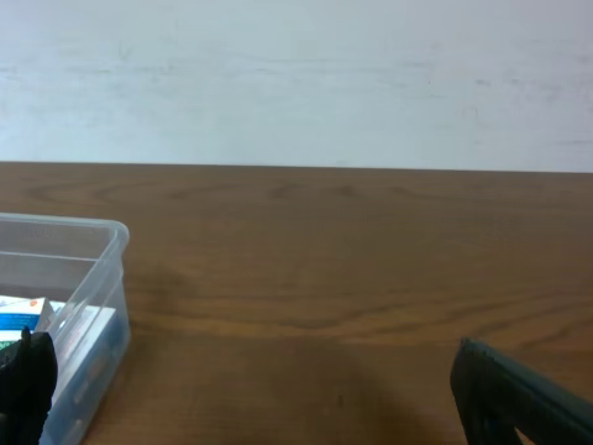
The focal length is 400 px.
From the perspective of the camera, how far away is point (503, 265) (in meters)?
0.425

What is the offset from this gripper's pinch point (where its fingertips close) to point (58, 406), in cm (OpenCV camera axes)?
(-12.3, 6.9, 11.6)

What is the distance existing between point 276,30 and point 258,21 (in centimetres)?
2.5

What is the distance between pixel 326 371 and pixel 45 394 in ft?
0.778

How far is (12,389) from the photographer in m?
0.073

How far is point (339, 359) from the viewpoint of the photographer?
1.014 ft

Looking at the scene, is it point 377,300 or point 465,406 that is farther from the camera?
point 377,300

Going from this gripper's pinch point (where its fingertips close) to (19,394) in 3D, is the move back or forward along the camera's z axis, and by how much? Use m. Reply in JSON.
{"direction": "back", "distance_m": 0.018}

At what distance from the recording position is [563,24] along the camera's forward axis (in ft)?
1.757

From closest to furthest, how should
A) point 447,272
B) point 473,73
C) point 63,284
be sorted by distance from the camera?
1. point 63,284
2. point 447,272
3. point 473,73

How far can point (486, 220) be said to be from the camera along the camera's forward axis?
1.655ft

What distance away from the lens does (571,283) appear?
1.332ft

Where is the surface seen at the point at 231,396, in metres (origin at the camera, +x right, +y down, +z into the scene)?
(-0.045, 0.120, 0.274)

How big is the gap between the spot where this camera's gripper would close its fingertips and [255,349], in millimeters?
227

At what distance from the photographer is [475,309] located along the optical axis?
36.6cm

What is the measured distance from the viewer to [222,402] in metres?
0.269

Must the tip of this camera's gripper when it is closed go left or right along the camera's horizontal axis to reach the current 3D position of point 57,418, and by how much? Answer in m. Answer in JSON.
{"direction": "left", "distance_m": 0.123}

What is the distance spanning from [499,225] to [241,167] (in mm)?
350

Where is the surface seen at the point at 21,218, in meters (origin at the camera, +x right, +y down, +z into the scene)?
(-0.200, -0.003, 0.271)

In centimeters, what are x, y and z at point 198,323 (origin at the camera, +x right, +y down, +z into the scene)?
(-8.3, 8.4, 33.0)

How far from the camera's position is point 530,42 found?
0.544m

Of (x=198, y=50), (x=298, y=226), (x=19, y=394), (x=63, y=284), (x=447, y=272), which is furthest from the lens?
(x=198, y=50)

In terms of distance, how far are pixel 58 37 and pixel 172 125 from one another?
0.185m

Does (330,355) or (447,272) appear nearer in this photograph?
(330,355)

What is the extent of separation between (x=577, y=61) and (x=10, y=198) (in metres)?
0.764

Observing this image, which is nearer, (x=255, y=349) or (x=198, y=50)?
(x=255, y=349)

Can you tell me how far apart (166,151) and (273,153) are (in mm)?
162
